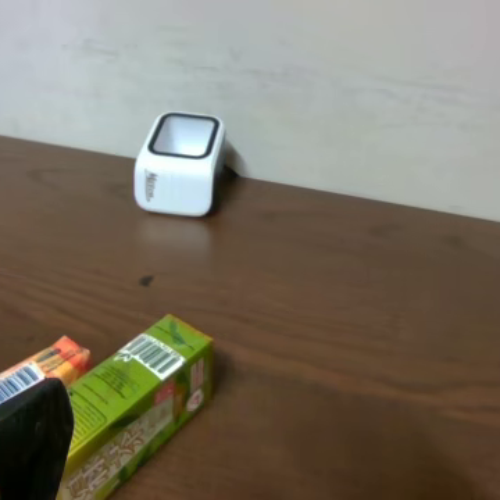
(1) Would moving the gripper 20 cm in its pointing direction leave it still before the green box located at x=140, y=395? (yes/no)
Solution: no
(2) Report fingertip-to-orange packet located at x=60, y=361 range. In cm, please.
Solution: 19.4 cm
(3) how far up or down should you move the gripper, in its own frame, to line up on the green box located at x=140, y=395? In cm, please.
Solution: 9.0 cm down
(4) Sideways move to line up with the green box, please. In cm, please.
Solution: 7.5 cm to the left
